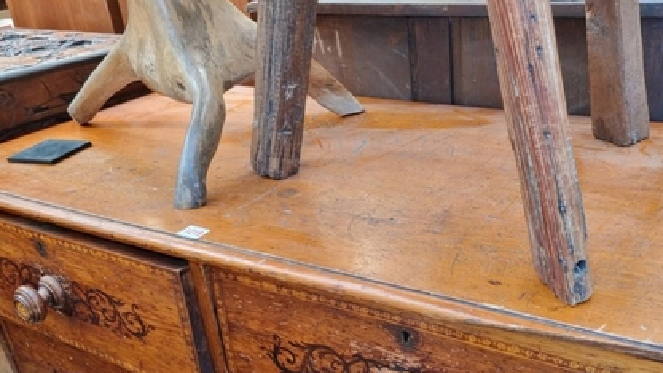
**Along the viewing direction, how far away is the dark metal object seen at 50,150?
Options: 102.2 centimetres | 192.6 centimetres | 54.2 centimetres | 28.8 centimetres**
102.2 centimetres

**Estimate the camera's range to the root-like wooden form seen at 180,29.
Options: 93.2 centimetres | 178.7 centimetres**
93.2 centimetres

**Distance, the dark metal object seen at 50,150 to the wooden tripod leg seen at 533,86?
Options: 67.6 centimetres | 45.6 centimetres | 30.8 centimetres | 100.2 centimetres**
67.6 centimetres

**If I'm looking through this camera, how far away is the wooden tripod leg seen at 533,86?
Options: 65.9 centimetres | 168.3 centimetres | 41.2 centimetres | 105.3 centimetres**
65.9 centimetres

